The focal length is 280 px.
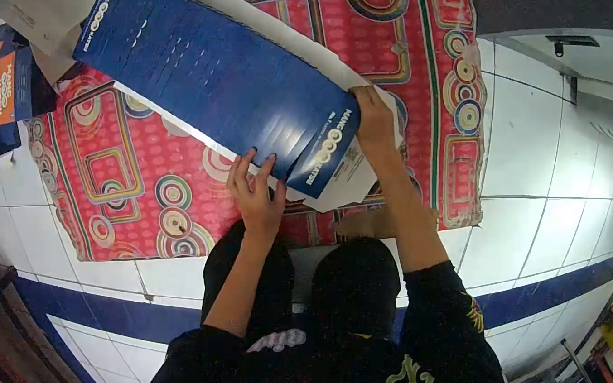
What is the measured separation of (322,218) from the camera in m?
0.595

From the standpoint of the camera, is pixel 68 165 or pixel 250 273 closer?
pixel 250 273

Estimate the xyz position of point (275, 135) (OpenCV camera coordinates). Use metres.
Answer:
(-0.045, -0.085, 0.411)

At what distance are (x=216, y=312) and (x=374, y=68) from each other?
503mm

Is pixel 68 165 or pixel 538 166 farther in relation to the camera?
pixel 538 166

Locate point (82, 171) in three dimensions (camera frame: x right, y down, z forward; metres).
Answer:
(-0.553, -0.062, 0.528)

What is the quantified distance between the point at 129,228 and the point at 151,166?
7.13 inches

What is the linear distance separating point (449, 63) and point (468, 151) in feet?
0.647

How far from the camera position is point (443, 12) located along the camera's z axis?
1.445ft

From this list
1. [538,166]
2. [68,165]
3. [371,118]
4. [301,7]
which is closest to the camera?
[371,118]

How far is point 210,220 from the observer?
58.2 centimetres

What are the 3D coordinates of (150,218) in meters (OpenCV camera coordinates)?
(-0.364, 0.060, 0.577)

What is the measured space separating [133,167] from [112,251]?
25.2cm

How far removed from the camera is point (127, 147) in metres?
0.518

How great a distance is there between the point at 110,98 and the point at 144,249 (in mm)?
375

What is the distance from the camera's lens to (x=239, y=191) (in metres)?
0.409

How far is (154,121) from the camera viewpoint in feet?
1.673

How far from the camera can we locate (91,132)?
1.636ft

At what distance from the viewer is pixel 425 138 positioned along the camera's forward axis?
545 mm

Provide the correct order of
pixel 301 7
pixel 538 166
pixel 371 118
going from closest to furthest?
pixel 371 118 < pixel 301 7 < pixel 538 166

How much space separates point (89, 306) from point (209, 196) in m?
0.675

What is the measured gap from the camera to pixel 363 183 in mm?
568

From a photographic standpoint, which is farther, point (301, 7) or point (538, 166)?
point (538, 166)
